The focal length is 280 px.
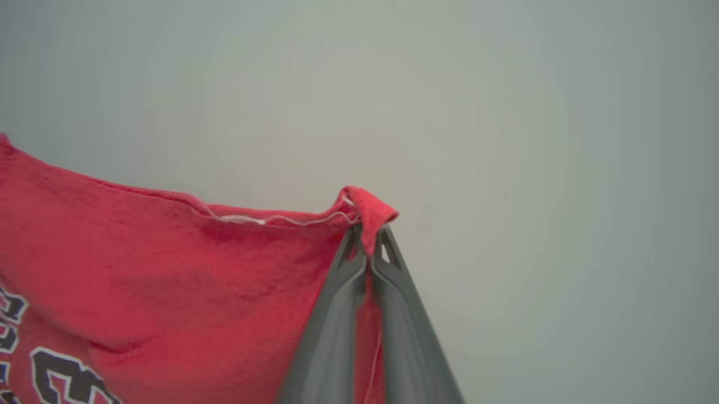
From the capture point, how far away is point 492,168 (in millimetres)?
252

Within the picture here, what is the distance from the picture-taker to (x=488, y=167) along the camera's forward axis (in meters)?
0.25
